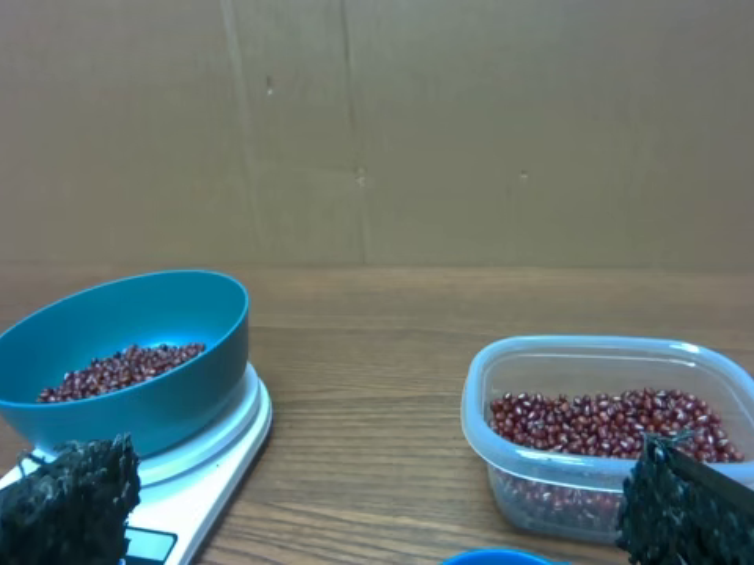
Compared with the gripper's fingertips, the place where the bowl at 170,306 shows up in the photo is higher.
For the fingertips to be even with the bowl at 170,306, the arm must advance 29 cm.
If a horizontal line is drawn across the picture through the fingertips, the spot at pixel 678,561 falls below it.
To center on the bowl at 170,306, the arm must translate left.
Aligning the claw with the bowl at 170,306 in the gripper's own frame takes 18 cm to the left and 12 cm down.
